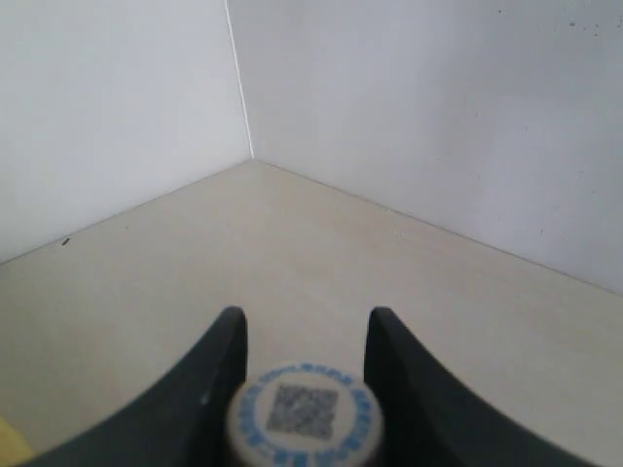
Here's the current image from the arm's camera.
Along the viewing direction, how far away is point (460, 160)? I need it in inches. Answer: 24.5
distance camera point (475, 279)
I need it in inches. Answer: 23.0
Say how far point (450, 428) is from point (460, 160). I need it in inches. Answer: 23.2
